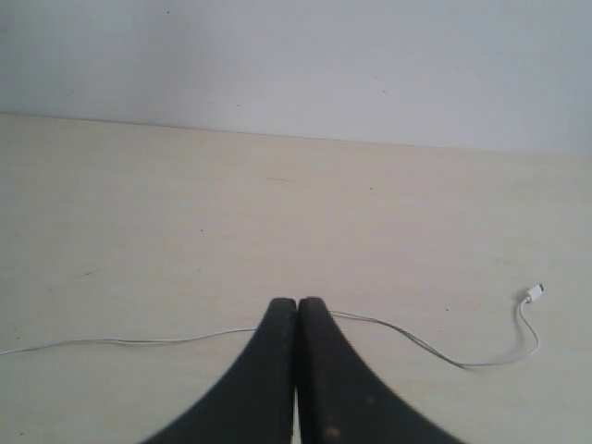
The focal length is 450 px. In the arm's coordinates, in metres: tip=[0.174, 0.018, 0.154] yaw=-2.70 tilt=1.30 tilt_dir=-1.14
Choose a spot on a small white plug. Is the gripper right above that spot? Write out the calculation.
Small white plug: at (535, 291)
Going straight down, the gripper lands: below the picture
Error right in the picture ≈ 0.238 m
Error up in the picture ≈ 0.223 m
Picture right, in the arm's axes = (cos(yaw), sin(yaw)) = (cos(-2.70), sin(-2.70)) = (-0.904, -0.427)
Picture up, in the arm's axes = (-sin(yaw), cos(yaw)) = (0.427, -0.904)
Move = error right × picture right + error up × picture up = 0.238 × (-0.904, -0.427) + 0.223 × (0.427, -0.904) = (-0.120, -0.303) m
Target = tip + move = (0.174, 0.018) + (-0.120, -0.303) = (0.054, -0.285) m
Distance to move = √((-0.120)² + (-0.303)²) = 0.326 m
Lined up (within 0.02 m)? 0.326 ≥ 0.02, so no
